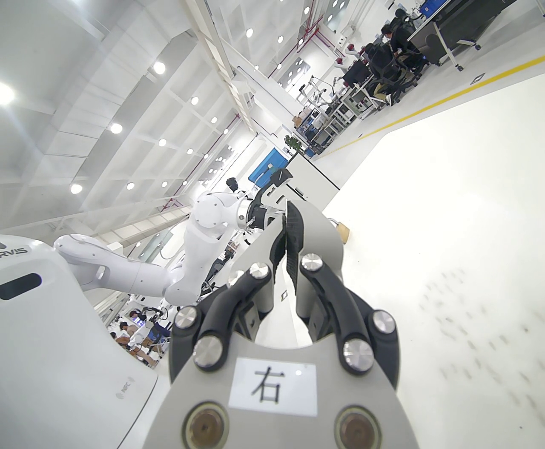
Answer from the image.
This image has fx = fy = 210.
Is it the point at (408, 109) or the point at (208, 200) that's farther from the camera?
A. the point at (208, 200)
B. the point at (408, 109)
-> B
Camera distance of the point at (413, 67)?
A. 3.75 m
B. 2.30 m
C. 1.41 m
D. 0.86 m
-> A
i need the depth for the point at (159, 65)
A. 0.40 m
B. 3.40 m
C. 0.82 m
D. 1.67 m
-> B
